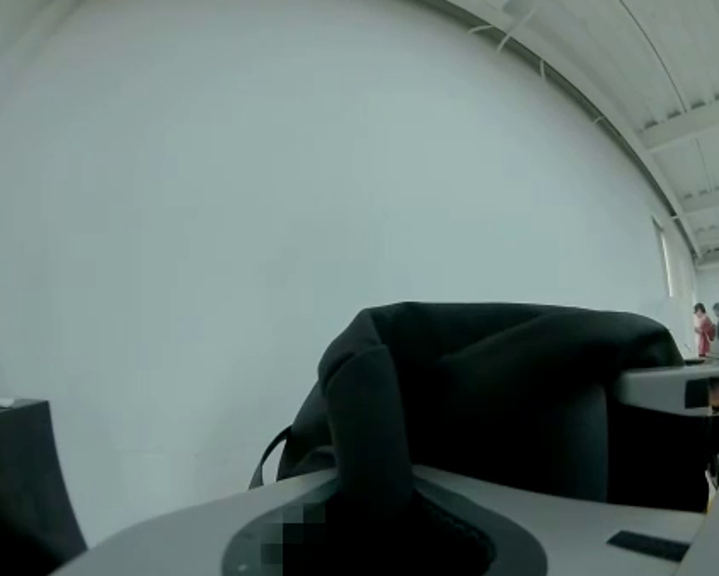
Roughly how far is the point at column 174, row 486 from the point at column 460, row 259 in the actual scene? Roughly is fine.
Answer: about 0.80 m
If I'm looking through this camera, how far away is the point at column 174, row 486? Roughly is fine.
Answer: about 0.33 m
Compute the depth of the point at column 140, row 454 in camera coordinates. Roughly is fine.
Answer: about 0.32 m
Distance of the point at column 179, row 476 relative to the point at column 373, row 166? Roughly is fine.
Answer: about 0.77 m
